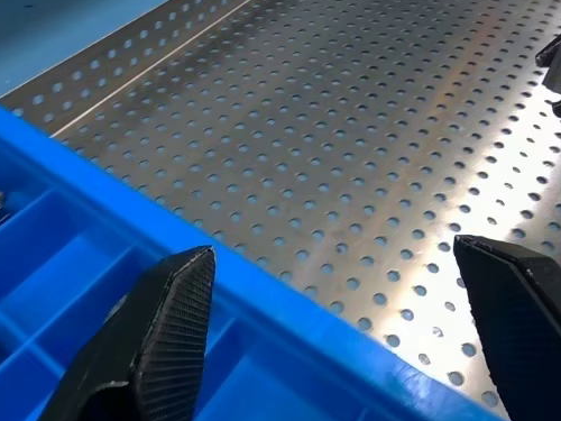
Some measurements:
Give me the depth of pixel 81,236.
I'd say 9.2 inches.
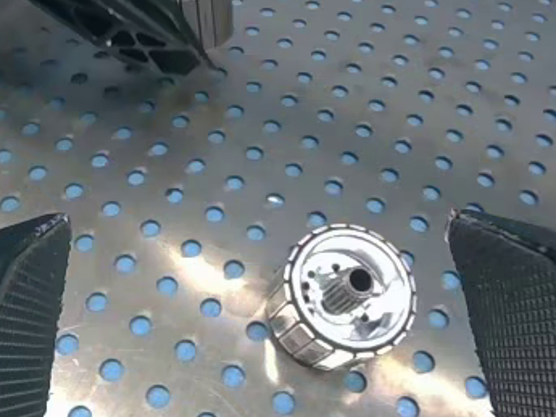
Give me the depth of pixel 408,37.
I'd say 12.0 inches.
